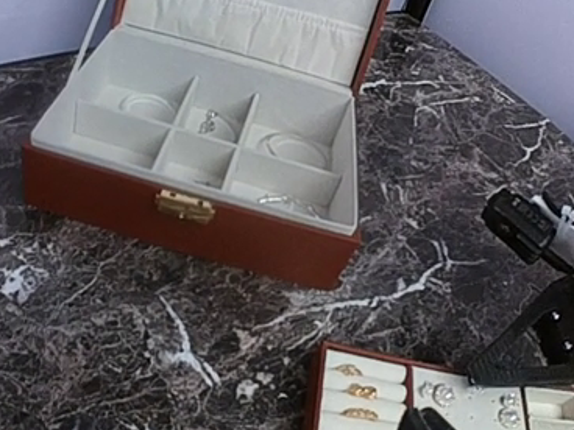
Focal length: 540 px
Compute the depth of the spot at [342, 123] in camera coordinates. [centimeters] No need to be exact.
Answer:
Approx. 47 cm
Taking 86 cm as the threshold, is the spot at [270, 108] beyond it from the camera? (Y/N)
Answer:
N
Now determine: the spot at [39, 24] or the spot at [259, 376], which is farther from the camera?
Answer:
The spot at [39, 24]
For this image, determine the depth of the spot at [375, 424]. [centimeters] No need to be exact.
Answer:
Approx. 30 cm
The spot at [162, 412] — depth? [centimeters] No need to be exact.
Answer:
Approx. 29 cm
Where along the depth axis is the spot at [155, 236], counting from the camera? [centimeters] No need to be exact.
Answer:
Approx. 36 cm
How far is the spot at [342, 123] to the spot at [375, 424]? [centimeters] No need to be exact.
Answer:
Approx. 27 cm
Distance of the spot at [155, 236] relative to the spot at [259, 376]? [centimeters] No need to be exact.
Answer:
Approx. 12 cm
